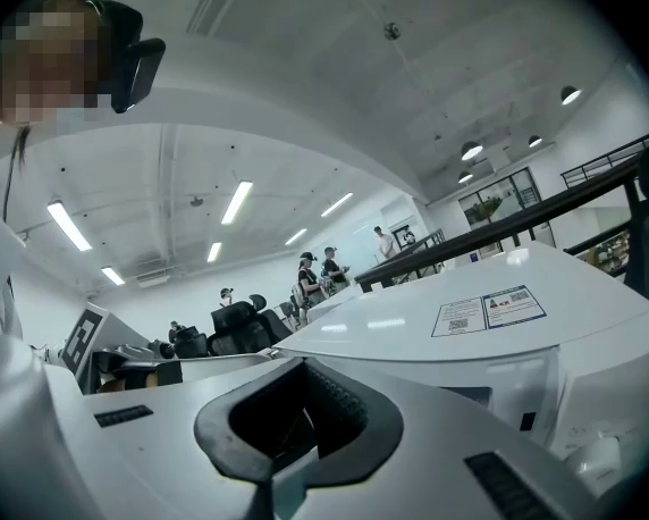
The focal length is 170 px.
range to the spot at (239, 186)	238.3 cm.
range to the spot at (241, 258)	499.3 cm.
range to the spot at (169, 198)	229.8 cm.
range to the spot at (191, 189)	253.7 cm.
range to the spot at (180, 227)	316.3 cm.
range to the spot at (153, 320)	341.9 cm.
